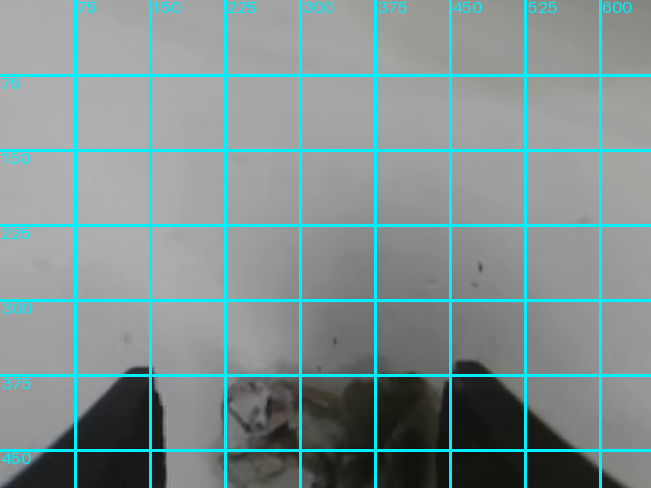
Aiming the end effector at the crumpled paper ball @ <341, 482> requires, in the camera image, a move down.
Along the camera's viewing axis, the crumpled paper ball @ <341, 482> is 11.8 cm out.
